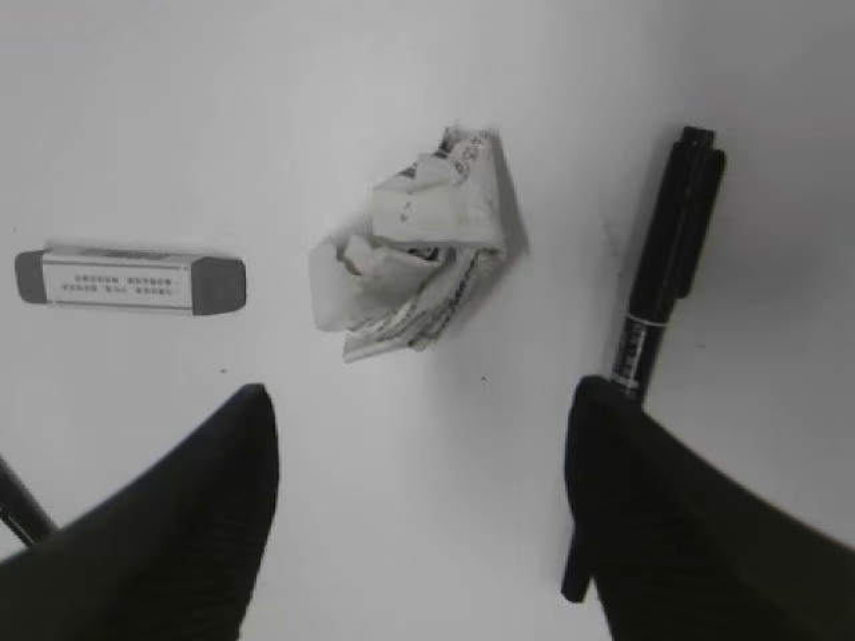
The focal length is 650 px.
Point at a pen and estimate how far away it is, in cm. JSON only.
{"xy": [696, 166], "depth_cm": 16.1}
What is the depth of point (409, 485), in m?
0.205
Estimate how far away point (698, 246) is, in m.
0.168
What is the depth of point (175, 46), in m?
0.179
